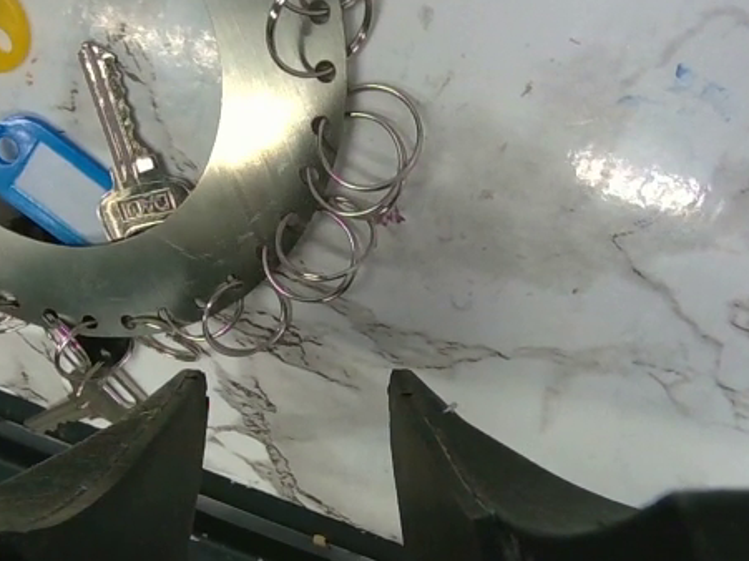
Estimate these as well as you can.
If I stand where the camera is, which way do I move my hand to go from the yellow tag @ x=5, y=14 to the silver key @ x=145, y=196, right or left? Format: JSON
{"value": "right"}

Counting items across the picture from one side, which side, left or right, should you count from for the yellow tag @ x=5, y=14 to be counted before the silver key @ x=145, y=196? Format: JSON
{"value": "left"}

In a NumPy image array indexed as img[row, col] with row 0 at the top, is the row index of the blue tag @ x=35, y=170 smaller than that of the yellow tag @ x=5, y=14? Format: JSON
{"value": "no"}

